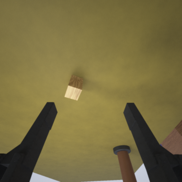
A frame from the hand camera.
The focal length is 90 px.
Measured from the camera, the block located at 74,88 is 15.8 centimeters away.
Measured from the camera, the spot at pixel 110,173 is 90.7 centimeters away.
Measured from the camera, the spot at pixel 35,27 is 13.6 centimeters away.
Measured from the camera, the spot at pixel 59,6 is 12.2 centimeters away.
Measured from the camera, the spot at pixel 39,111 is 26.2 centimeters away.
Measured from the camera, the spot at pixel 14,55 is 16.1 centimeters away.
